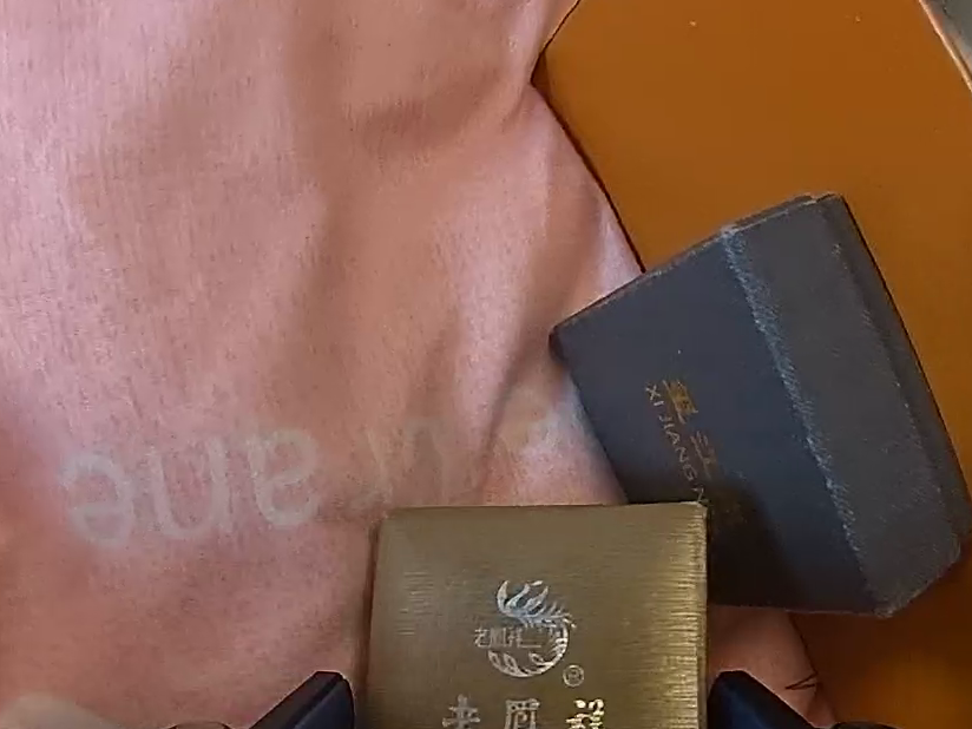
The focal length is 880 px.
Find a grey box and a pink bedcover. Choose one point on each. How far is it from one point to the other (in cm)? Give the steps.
Grey box: pixel (776, 426), depth ≈ 14.8 cm
Pink bedcover: pixel (54, 165), depth ≈ 13.4 cm
Offset across the image ≈ 13.6 cm
Depth offset = 14.8 - 13.4 = 1.4 cm
Distance = √(offset across the image² + depth offset²) = √(13.6² + 1.4²) = 13.7 cm
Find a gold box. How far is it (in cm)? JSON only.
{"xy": [538, 671], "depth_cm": 13.6}
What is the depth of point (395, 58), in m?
0.178
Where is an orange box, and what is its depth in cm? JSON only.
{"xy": [776, 83], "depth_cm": 15.4}
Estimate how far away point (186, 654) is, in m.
0.139
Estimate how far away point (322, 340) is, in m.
0.159
